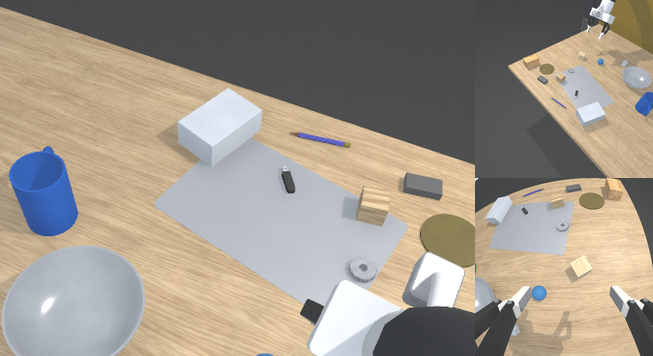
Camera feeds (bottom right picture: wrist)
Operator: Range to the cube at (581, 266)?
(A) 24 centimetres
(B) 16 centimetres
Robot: (A) 24 centimetres
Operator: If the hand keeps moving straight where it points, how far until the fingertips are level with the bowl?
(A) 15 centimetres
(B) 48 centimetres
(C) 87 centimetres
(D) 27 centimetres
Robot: (A) 15 centimetres
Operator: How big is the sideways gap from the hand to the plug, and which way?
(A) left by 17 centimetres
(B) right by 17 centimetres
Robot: (A) left by 17 centimetres
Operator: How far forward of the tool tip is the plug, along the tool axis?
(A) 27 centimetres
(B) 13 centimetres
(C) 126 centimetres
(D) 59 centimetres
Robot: (A) 27 centimetres
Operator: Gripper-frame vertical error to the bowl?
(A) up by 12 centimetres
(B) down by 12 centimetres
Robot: (B) down by 12 centimetres
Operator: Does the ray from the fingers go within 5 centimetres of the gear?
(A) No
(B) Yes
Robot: (A) No
